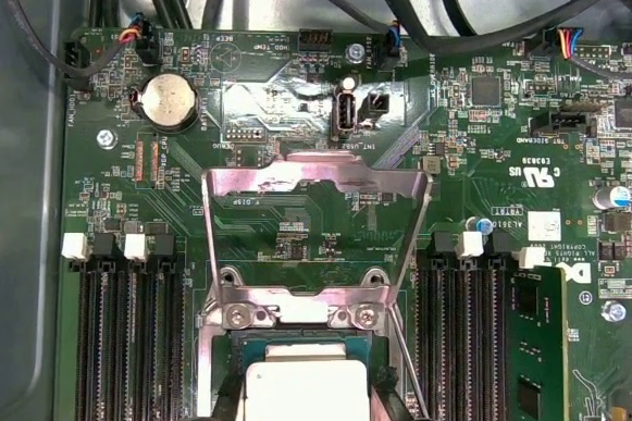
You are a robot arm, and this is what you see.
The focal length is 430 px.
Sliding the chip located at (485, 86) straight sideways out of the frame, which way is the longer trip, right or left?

left

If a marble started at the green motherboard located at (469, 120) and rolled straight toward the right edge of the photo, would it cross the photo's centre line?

no

